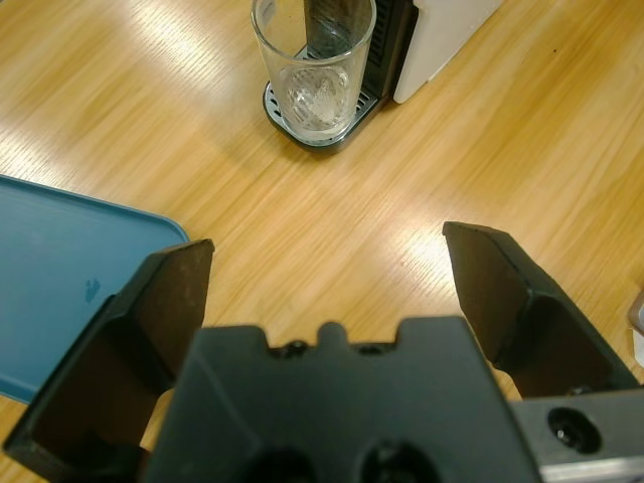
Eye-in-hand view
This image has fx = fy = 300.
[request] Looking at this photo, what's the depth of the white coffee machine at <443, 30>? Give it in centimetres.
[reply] 22.2 centimetres
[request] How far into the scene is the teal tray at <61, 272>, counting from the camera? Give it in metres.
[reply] 0.251 metres
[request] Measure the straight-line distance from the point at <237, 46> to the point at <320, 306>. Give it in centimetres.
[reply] 26.4 centimetres
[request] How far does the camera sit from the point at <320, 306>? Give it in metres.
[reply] 0.252 metres
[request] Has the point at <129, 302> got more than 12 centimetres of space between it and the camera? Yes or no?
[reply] no
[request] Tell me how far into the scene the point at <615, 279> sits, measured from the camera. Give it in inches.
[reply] 10.2 inches
